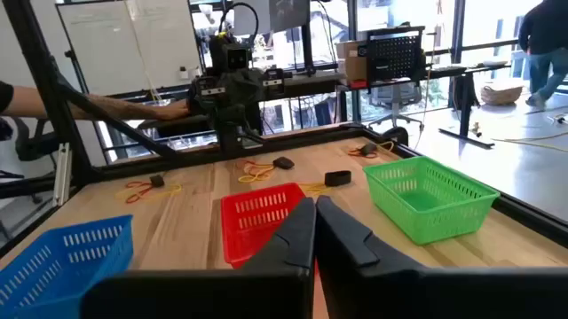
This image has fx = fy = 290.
Is the blue basket at pixel column 80, row 252's pixel x-coordinate greater than half the image width?
A) no B) yes
Answer: A)
If air were blown at the green basket at pixel column 411, row 189 from the photo's middle outward, which way would the green basket at pixel column 411, row 189 be pushed, left or right?
A) left B) right
Answer: B)
